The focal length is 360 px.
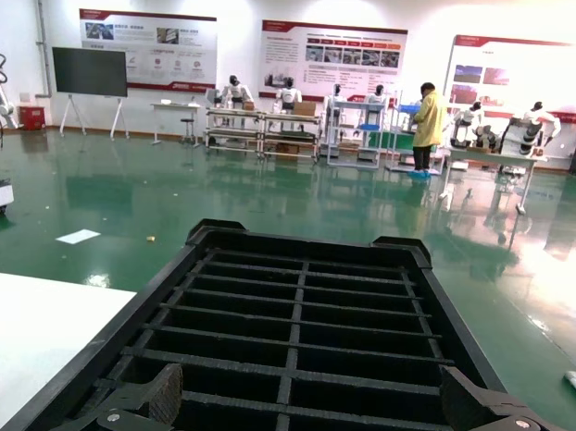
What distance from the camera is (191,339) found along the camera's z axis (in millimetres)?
359

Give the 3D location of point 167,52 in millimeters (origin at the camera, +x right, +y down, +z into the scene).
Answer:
(-2079, -2815, 6243)

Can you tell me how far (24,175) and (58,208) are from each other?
4.417 feet

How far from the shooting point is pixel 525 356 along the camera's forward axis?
68.60 inches

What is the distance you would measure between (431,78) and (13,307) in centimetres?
656.7

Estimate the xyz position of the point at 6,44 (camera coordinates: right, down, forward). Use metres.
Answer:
(-4.589, -2.783, 5.894)

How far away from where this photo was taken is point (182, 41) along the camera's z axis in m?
6.169

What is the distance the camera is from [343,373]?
349 millimetres

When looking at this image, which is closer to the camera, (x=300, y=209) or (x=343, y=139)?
(x=300, y=209)

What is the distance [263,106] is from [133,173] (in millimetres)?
2761

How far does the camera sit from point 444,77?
5970mm

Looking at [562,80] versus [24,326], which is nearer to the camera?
[24,326]

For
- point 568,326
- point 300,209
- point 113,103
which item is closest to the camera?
point 568,326

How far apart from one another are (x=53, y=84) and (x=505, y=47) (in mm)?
7703

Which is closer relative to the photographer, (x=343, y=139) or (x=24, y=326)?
(x=24, y=326)

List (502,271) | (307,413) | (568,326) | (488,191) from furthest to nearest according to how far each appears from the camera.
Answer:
(488,191) > (502,271) > (568,326) > (307,413)

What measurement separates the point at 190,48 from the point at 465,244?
5.426 metres

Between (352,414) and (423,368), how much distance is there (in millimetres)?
95

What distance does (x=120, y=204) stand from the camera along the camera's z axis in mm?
3366

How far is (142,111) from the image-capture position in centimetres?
654.4

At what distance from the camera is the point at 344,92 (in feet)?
20.492

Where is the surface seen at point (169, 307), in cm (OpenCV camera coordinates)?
(-13.2, 10.2, 40.0)

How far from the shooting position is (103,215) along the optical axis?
3094 millimetres
